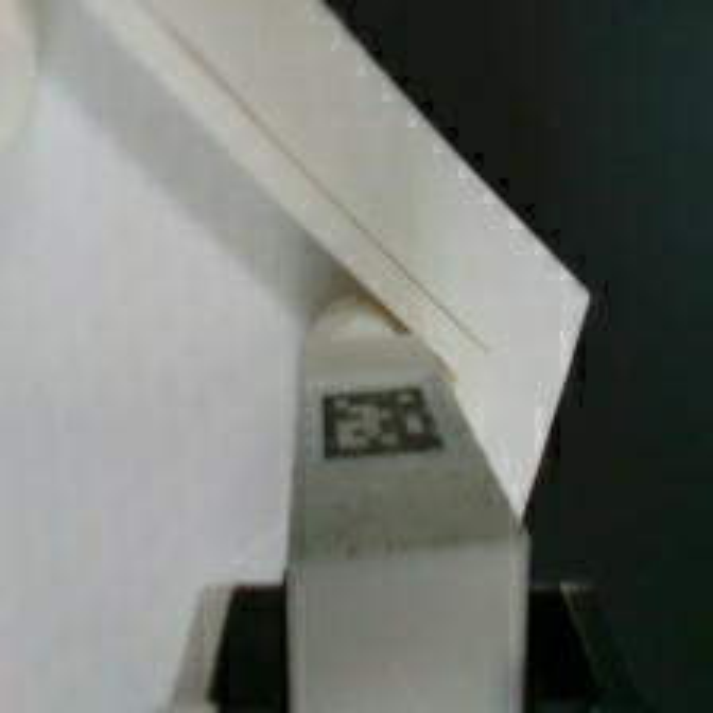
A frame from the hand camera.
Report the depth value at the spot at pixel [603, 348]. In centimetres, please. 16.4 cm
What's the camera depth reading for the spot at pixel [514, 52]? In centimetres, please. 15.1 cm
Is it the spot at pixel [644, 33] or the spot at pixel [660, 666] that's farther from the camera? The spot at pixel [660, 666]
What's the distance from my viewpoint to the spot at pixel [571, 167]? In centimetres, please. 15.7 cm
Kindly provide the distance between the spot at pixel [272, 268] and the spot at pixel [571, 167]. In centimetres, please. 9.4 cm
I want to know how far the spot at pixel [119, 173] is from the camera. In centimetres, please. 13.8 cm
